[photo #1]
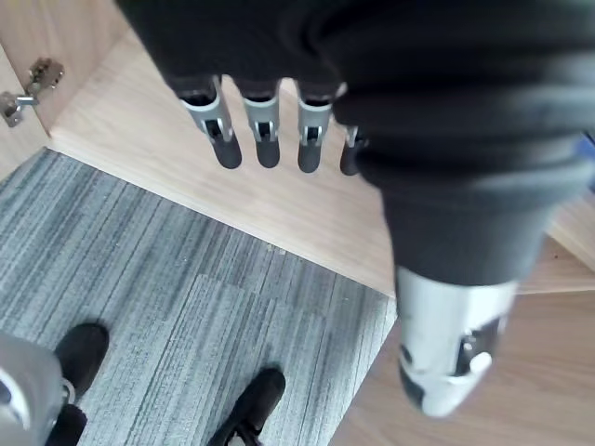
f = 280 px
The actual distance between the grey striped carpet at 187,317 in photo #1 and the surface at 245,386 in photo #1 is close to 18 centimetres.
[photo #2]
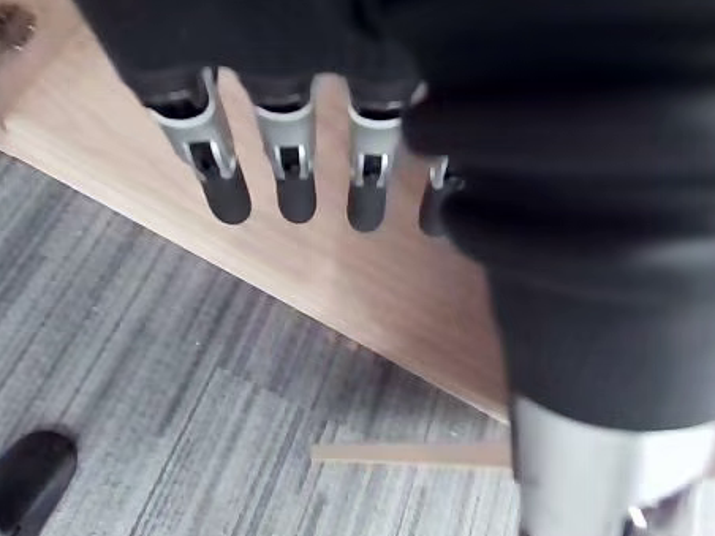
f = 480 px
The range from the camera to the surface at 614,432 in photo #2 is 7 centimetres.
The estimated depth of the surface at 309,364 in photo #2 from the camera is 63 centimetres.
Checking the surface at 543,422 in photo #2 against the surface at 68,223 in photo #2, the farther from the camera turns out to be the surface at 68,223 in photo #2.
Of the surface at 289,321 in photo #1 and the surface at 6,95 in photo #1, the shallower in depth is the surface at 6,95 in photo #1.
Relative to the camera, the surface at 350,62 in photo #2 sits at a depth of 8 centimetres.
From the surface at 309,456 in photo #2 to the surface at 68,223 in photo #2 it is 39 centimetres.
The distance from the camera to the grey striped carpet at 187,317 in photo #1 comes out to 53 centimetres.
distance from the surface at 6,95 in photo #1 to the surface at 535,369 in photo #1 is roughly 84 centimetres
